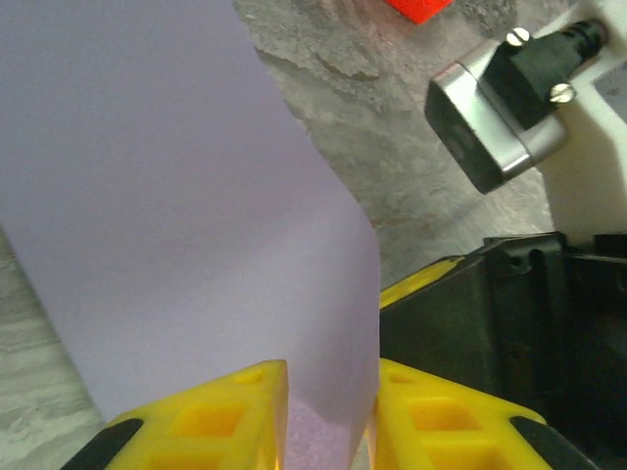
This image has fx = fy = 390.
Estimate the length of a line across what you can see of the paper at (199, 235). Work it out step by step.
Actual size ≈ 12.8 cm
Endpoints: (8, 235), (373, 235)
Apparent size = 373 − 8 = 365 px
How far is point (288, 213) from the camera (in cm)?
14.7
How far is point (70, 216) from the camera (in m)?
0.105
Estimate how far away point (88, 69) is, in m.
0.115
